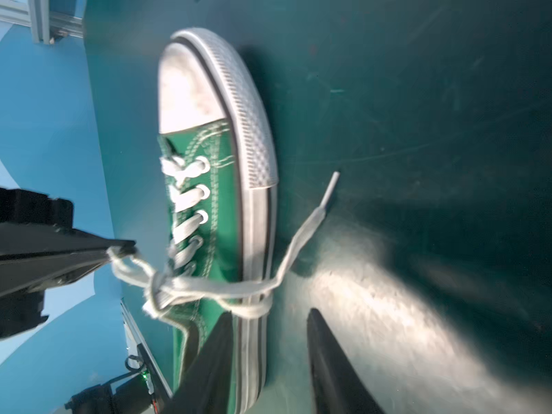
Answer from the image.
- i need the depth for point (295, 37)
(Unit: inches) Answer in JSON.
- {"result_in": 4.5}
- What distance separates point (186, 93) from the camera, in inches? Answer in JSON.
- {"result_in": 4.9}
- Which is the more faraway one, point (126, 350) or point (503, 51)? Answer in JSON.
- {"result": "point (126, 350)"}
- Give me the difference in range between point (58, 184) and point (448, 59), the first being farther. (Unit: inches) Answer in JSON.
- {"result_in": 19.6}
